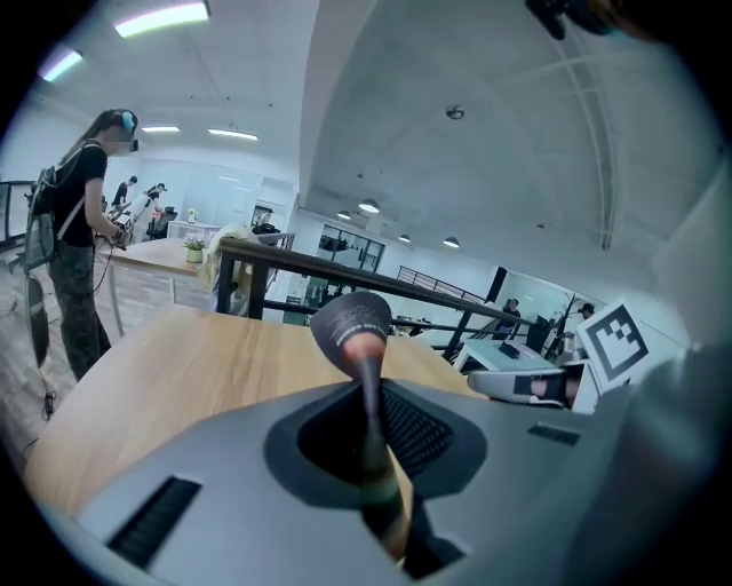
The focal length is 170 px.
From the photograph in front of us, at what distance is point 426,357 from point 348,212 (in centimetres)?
644.6

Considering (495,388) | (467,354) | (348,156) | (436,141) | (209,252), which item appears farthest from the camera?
(348,156)

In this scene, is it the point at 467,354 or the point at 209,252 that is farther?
the point at 467,354

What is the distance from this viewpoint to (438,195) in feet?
13.743

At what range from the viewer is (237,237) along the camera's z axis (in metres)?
0.572

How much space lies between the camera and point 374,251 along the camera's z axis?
6.893 m

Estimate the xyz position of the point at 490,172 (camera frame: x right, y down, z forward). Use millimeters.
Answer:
(2440, -2406, 2547)

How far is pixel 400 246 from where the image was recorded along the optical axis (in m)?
7.072

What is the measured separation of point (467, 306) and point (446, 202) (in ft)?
14.794

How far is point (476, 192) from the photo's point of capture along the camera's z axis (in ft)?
11.163

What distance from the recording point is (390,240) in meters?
7.061

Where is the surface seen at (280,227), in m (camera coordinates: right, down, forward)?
(-2.510, -1.945, 4.540)

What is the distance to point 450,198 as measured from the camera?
4.136 m

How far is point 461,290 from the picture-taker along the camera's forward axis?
5637mm

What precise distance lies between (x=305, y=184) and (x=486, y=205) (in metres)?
4.556

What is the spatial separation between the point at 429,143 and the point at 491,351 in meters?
3.550

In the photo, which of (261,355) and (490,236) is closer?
(261,355)
